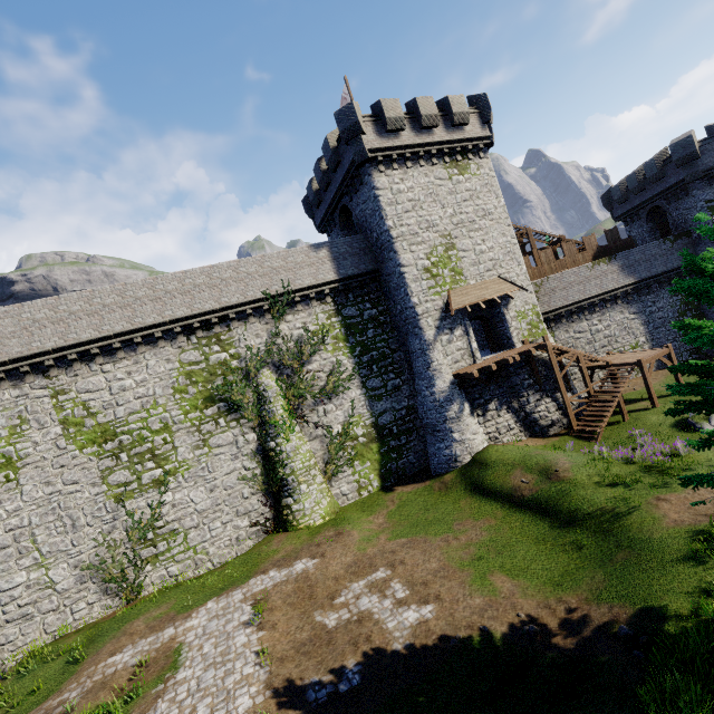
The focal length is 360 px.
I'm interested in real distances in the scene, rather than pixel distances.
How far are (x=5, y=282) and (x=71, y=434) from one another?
88.4 metres

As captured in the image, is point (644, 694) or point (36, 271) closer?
point (644, 694)

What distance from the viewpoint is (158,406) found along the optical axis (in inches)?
763

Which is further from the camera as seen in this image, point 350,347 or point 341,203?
point 341,203

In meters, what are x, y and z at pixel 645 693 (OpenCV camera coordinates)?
(5.98, 6.97, 7.40)

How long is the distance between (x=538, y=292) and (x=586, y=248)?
5.92m

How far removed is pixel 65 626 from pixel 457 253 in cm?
2916

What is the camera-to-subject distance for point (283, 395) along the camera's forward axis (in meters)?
21.2

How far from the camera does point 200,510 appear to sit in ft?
64.1

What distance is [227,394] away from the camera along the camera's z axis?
20219 millimetres

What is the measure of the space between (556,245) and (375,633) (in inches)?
1240

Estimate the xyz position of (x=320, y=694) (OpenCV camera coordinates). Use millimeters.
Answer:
(-1026, 9549, 10102)

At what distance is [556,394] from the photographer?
24.4 metres

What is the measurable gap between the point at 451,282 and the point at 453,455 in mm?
10811

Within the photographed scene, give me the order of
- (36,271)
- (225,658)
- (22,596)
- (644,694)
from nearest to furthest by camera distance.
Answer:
(644,694)
(225,658)
(22,596)
(36,271)

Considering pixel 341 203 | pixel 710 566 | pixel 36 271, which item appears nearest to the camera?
pixel 710 566

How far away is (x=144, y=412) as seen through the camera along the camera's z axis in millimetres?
19125

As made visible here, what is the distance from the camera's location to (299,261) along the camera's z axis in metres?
22.3

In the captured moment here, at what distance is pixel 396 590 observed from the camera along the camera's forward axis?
13.7 meters

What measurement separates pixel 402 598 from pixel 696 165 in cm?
3569

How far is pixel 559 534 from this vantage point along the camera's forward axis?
13906 millimetres

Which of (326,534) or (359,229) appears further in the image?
(359,229)

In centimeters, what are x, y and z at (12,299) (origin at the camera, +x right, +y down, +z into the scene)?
(-7580, -1265, 7862)
